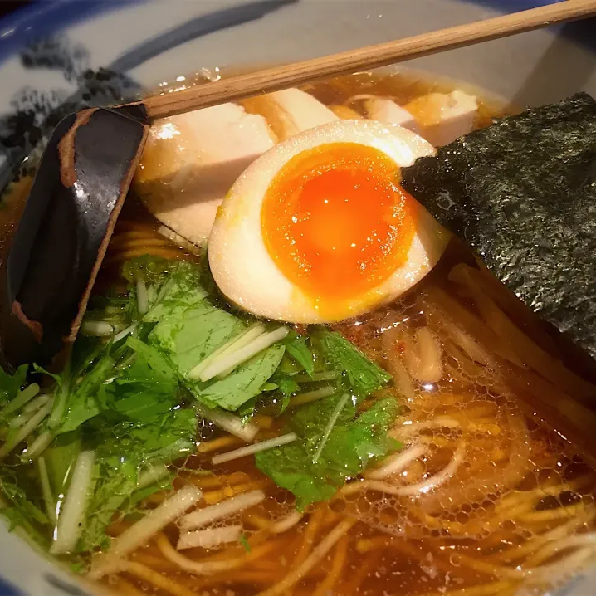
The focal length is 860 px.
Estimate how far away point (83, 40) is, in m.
0.216
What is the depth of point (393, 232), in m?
0.198
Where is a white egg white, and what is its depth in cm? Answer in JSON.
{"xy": [259, 266], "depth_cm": 19.4}
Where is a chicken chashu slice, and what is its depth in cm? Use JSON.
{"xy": [197, 164], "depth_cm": 22.1}
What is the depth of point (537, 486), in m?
0.185
